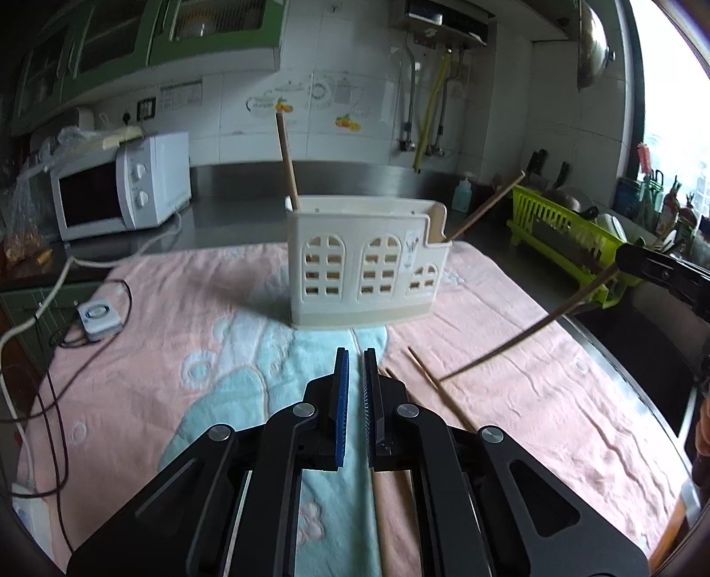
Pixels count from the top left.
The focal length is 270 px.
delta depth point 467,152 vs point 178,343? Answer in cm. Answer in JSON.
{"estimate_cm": 73.7}

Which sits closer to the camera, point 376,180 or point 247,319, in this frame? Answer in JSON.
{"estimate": "point 247,319"}

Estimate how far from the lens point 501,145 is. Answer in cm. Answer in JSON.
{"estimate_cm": 91.3}

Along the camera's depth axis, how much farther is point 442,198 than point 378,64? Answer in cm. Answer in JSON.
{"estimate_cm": 35.7}

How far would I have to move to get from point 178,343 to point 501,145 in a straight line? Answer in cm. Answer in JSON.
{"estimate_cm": 122.4}

